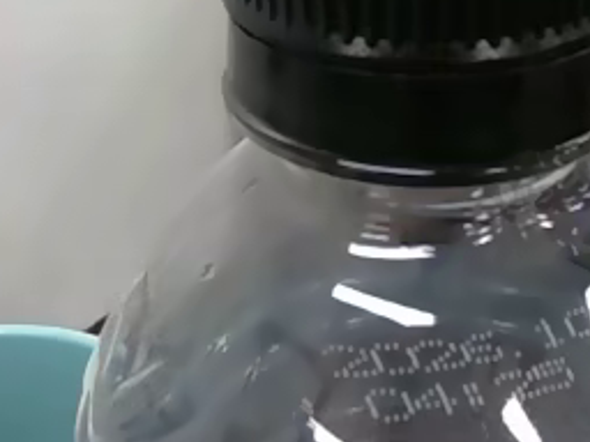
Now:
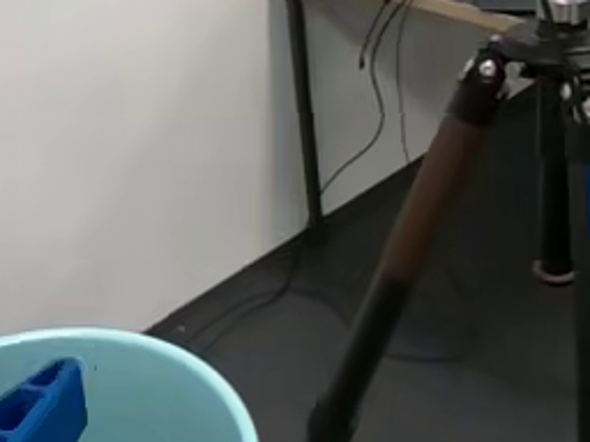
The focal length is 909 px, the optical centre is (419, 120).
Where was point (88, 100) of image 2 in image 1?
[45, 80]
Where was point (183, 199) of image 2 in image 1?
[144, 182]
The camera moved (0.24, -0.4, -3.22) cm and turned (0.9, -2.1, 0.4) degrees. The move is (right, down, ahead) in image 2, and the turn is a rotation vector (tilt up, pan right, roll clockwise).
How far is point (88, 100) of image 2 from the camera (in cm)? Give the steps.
Match in image 1: (45, 80)
Lens distortion: small
Corrected for the turn = (45, 80) rotated by (-0.9, 2.1, -0.4) degrees = (83, 97)
Parallax in x = 83 - 88 = -5 px, too small to triangulate
Depth ≈ 158.9 cm
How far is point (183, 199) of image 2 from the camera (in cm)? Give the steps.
Match in image 1: (144, 182)
Lens distortion: small
Corrected for the turn = (144, 182) rotated by (-0.9, 2.1, -0.4) degrees = (180, 197)
Parallax in x = 180 - 183 = -3 px, too small to triangulate
Depth ≈ 183.6 cm
